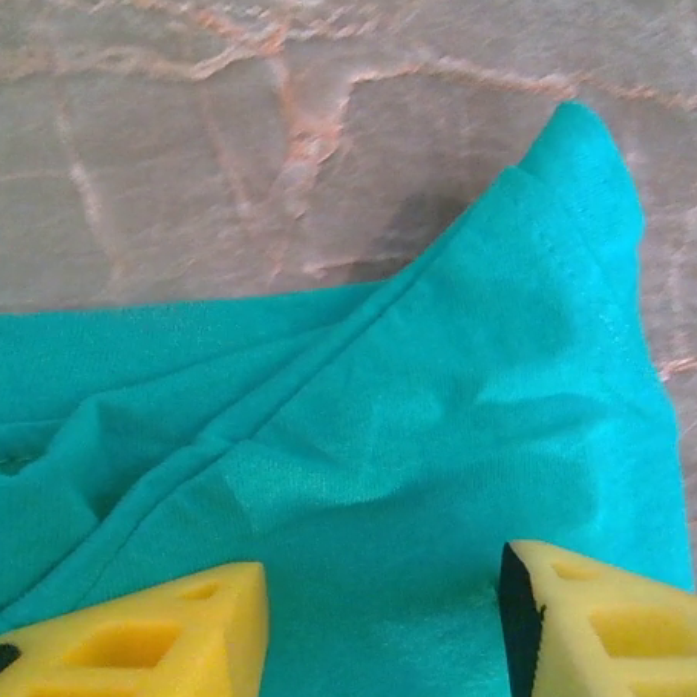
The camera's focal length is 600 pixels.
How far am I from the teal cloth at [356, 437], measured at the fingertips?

22 mm

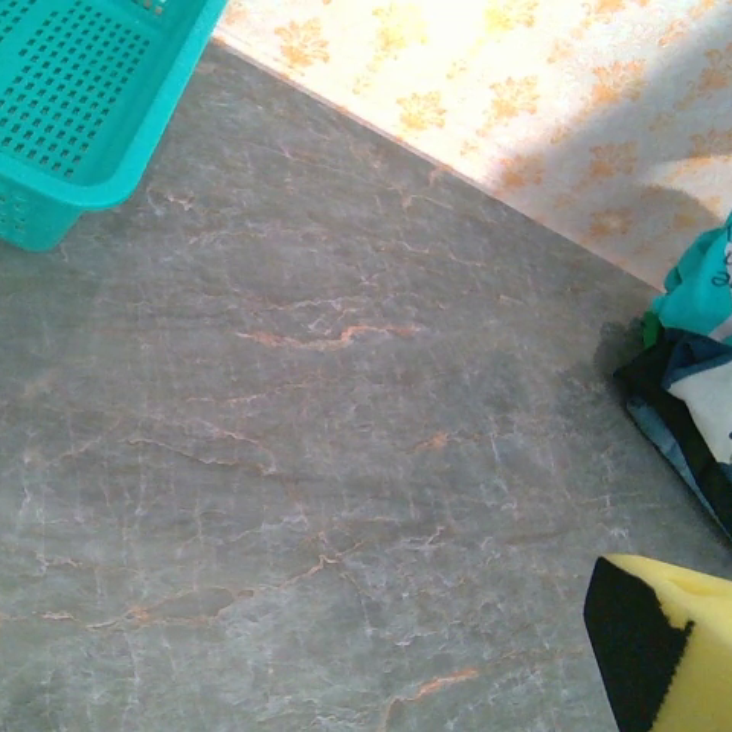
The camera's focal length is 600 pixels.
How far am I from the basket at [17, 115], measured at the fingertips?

442 mm

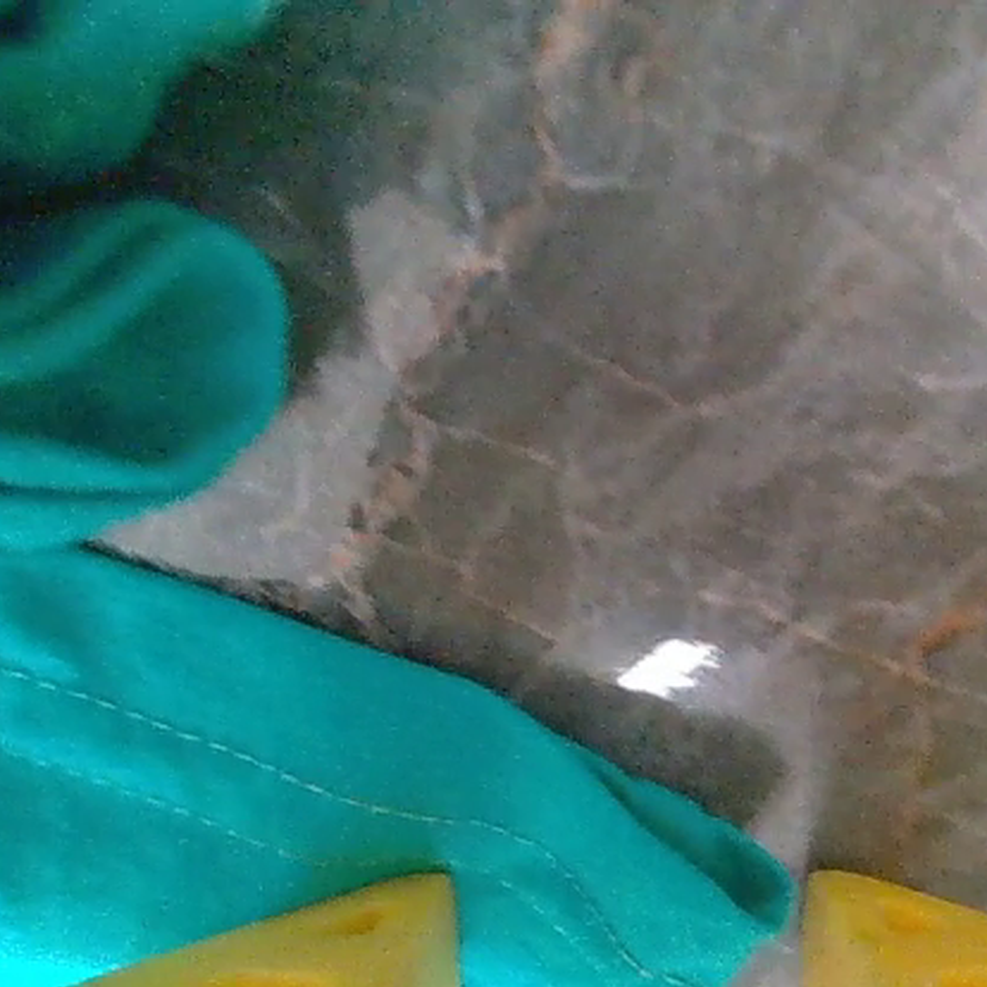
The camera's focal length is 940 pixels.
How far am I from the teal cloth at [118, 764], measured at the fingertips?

50 mm

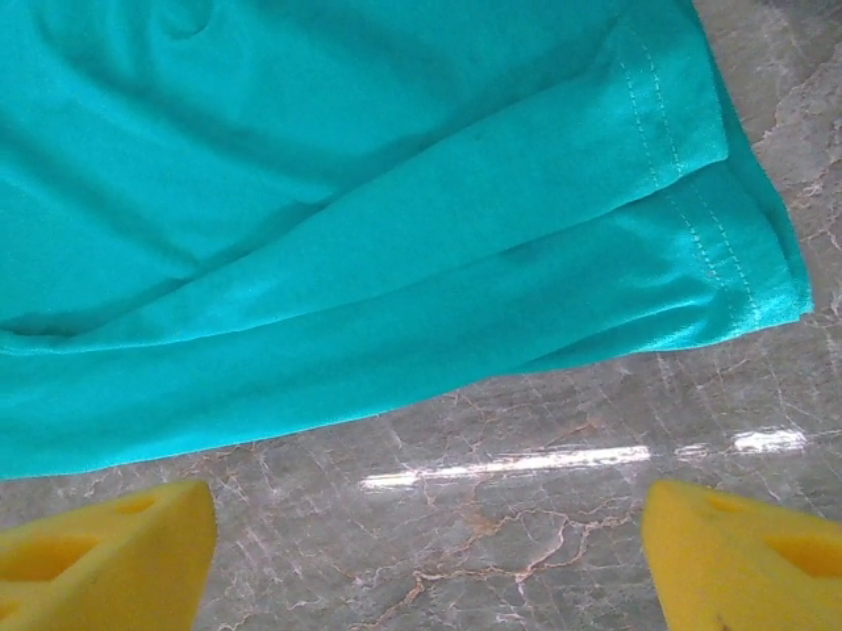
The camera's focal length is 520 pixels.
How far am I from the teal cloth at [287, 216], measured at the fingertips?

141 mm

